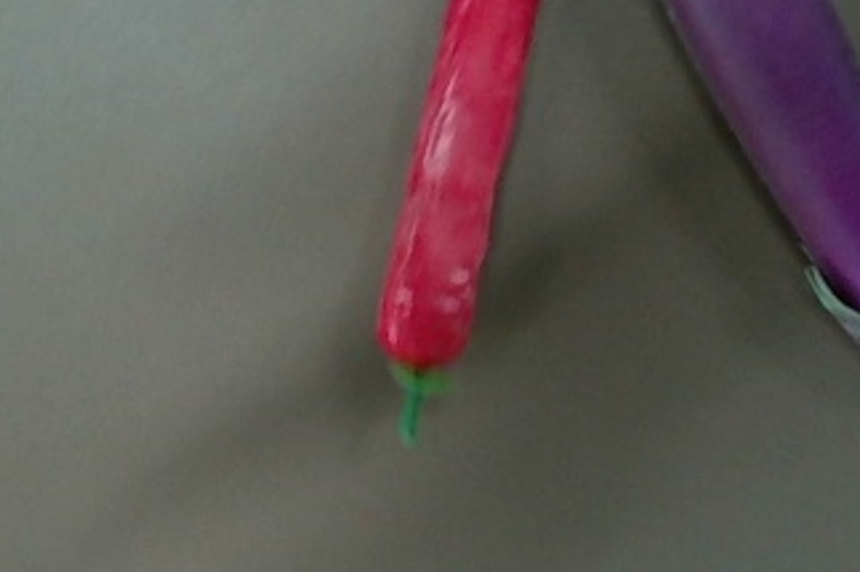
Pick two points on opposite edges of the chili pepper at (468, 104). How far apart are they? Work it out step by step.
Physical span ≈ 2.5 cm
Edge pixels: (429, 95), (514, 116)
Apparent span = sqrt((514 - 429)^2 + (116 - 95)^2) = 88 px
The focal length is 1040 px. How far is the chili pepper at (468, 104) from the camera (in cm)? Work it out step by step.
Distance from the camera = focal length * physical span / apparent span = 1040 * 2.5 / 88 = 29.5 cm
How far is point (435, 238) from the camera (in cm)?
29.3
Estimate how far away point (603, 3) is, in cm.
30.1
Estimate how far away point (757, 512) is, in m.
0.345
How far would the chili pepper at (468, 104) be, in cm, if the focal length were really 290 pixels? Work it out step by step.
Distance from the camera = focal length * physical span / apparent span = 290 * 2.5 / 88 = 8.2 cm
